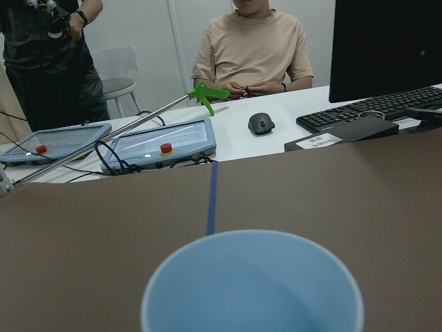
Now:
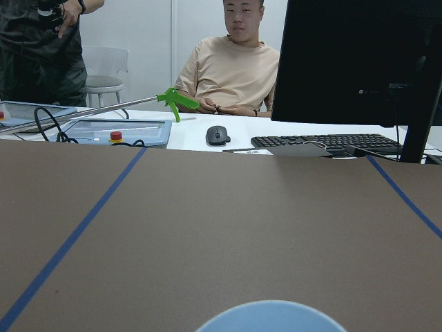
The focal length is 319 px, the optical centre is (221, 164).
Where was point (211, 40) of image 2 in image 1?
[221, 20]
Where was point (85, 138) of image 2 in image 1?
[137, 157]
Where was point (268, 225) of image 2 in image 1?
[394, 232]
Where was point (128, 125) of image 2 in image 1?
[168, 132]
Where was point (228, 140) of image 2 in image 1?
[273, 126]
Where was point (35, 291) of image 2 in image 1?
out of view
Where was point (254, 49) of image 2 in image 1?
[267, 19]
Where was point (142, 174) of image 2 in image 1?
[231, 196]
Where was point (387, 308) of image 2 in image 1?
out of view
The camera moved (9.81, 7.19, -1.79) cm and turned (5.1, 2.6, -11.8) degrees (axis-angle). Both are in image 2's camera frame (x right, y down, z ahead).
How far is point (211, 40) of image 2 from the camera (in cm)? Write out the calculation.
Match in image 1: (221, 20)
Lens distortion: small
With the camera's turn undone = (221, 20) rotated by (-5.1, -2.6, 11.8) degrees = (232, 54)
Shift in x = 232 − 211 = 21 px
Pixels from centre = 232 − 221 = 11 px
Depth = (focal length × move right − pixels from centre × move ahead) ÷ shift = (319 × 9.81 − 11 × (-1.79)) ÷ 21 = (3129.39 − (-19.69)) ÷ 21 = 3149.08 ÷ 21 = 150.0 cm
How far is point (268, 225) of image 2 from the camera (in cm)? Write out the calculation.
Match in image 1: (394, 232)
Lens distortion: small
With the camera's turn undone = (394, 232) rotated by (-5.1, -2.6, 11.8) degrees = (360, 293)
Shift in x = 360 − 268 = 92 px
Pixels from centre = 360 − 221 = 139 px
Depth = (focal length × move right − pixels from centre × move ahead) ÷ shift = (319 × 9.81 − 139 × (-1.79)) ÷ 92 = (3129.39 − (-248.81)) ÷ 92 = 3378.2 ÷ 92 = 36.7 cm
